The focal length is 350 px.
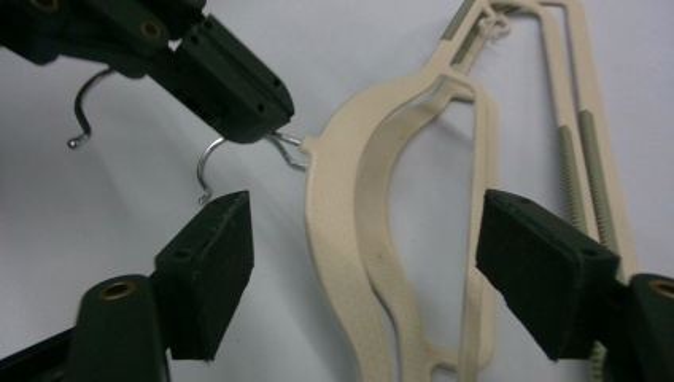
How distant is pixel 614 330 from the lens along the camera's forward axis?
0.064 meters

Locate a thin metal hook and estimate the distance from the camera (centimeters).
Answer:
[201, 166], 18.3 centimeters

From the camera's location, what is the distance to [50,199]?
0.573 feet

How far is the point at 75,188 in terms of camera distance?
0.178m

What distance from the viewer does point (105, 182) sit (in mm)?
180

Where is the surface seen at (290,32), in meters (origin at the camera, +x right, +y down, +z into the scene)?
(-0.034, -0.116, 0.252)

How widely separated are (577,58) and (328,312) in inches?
8.95

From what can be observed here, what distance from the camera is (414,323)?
135 millimetres

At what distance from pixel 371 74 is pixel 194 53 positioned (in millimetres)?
142

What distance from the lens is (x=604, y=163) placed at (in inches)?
6.86

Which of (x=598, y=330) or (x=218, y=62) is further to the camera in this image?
(x=218, y=62)

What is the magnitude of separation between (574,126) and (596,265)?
164 mm

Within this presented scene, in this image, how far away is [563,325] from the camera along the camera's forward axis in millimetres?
69

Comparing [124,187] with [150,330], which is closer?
[150,330]

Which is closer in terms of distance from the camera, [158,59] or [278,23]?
[158,59]

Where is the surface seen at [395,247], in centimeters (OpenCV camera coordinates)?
(2.7, 2.6, 15.6)

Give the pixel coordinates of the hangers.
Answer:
[342, 198]

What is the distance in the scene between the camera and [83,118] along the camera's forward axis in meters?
0.207

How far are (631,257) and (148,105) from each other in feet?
0.865
